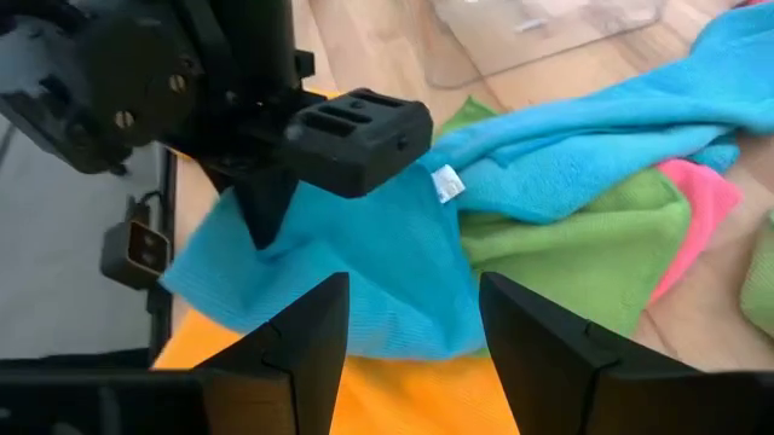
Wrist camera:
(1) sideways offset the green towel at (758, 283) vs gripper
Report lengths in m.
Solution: 0.199 m to the right.
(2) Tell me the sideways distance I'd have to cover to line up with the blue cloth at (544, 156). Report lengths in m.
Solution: 0.094 m to the right.
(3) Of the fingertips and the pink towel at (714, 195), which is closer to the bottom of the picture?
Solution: The fingertips.
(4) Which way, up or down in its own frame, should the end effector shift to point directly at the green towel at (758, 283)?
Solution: Down.
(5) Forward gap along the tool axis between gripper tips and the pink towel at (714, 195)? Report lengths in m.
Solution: About 0.126 m.
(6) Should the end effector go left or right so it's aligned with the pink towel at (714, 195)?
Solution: Right.
